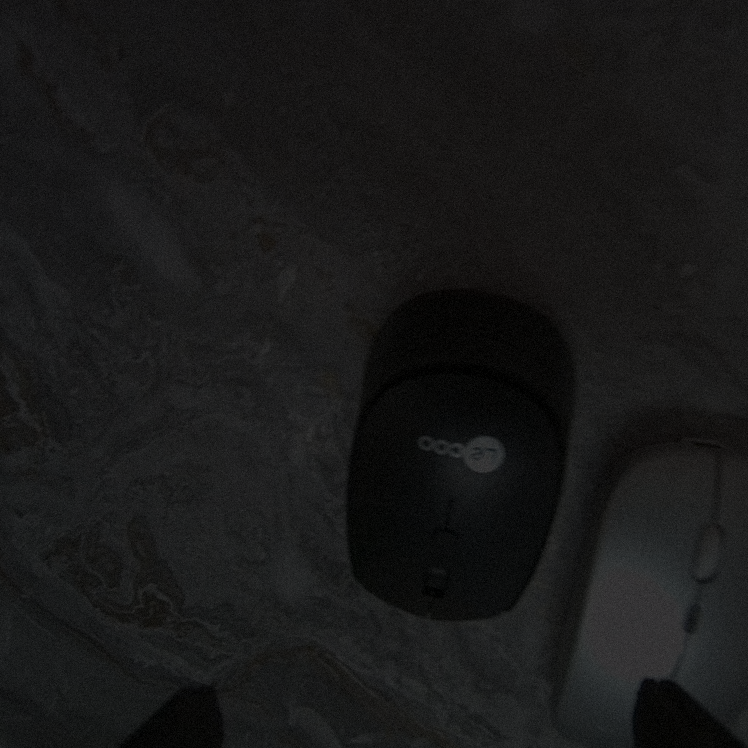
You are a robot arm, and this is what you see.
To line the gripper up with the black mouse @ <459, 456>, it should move 0.3 in right and 1.0 in up.
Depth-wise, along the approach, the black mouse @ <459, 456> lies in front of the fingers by 1.7 in.
